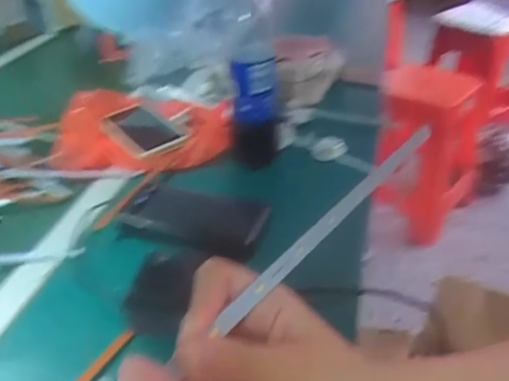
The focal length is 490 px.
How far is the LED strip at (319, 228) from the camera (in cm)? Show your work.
Opposite edges: (212, 334), (428, 125)
Real span: about 17.6 cm
Span in the image = sqrt((428 - 212)^2 + (334 - 125)^2) = 301 px
Distance = focal length * real span / span in the image = 490 * 17.6 / 301 = 28.7 cm
